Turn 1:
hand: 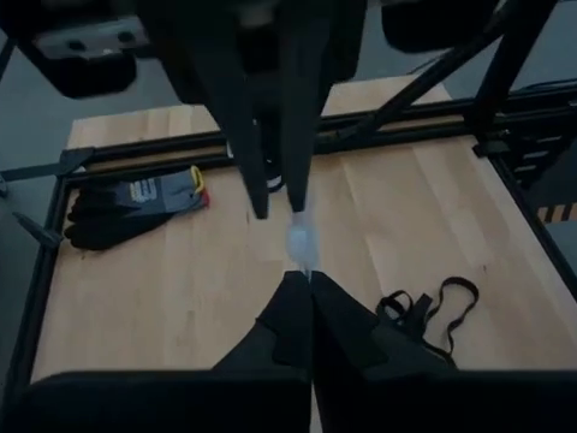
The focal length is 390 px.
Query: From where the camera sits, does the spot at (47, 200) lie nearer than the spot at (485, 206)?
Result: No
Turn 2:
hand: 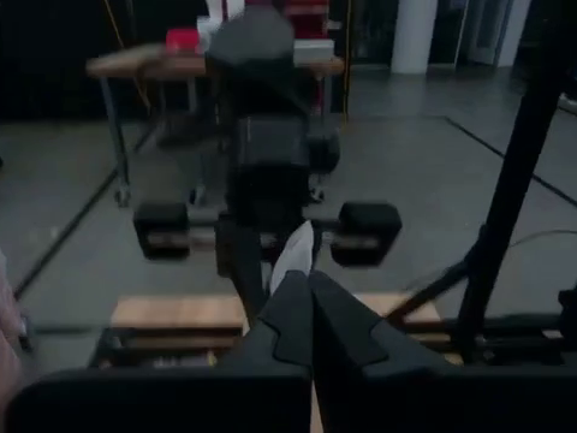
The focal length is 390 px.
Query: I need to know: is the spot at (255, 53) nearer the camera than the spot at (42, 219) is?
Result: Yes
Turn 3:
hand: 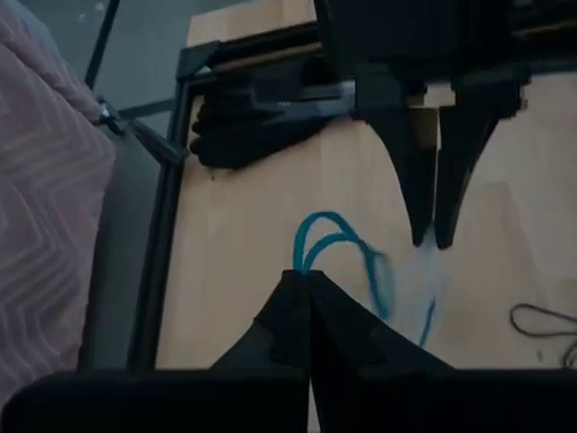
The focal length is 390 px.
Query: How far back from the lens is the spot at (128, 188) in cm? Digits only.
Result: 136.2
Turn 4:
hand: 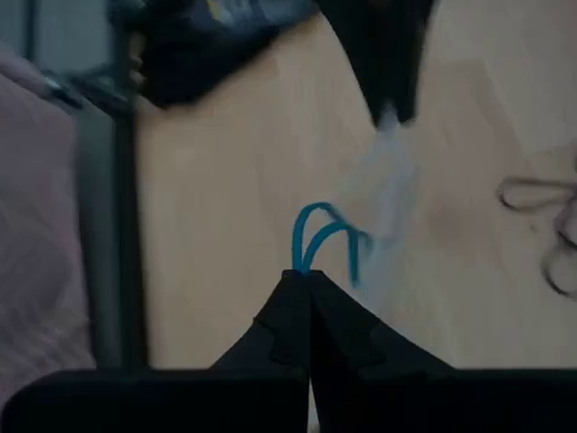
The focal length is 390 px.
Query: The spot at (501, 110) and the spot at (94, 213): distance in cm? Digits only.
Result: 121.1
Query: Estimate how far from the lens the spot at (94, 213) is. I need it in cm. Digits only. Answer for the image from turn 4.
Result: 122.8
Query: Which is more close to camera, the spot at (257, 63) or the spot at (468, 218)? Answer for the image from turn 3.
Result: spot at (468, 218)
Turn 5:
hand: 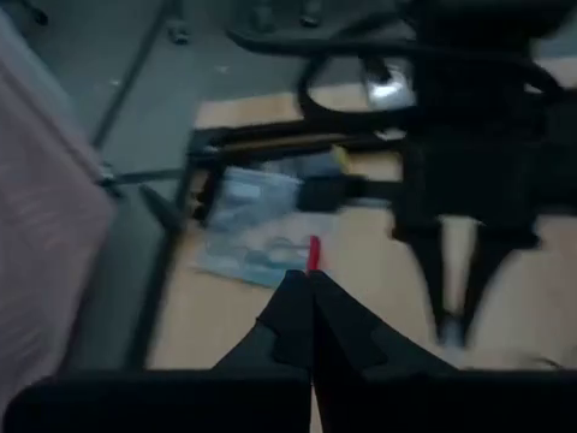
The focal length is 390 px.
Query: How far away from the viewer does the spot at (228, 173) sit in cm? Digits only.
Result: 54.2
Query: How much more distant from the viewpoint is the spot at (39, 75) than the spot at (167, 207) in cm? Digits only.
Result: 57.2
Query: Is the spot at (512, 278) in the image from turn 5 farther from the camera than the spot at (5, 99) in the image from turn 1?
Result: No
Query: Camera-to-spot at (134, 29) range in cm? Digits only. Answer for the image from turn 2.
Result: 417.4
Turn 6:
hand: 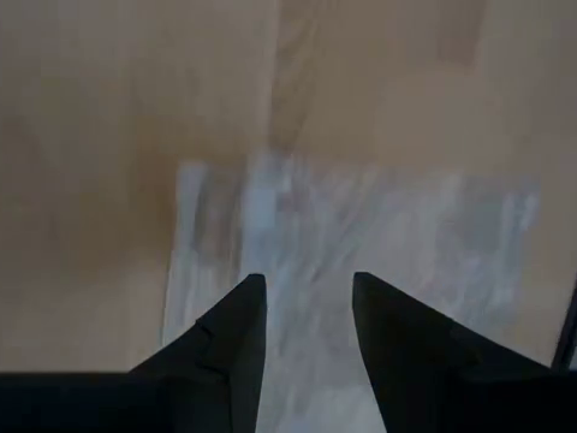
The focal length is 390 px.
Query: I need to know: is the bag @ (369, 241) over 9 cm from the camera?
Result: Yes
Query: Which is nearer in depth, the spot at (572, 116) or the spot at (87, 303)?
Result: spot at (87, 303)
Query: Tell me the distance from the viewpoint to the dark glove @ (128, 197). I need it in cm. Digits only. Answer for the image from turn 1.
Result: 61.9
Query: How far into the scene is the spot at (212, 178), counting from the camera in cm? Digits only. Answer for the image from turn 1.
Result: 66.5
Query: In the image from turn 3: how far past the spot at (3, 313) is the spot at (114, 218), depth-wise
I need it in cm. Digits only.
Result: 46.6
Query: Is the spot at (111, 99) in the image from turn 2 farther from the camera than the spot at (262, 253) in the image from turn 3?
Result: Yes
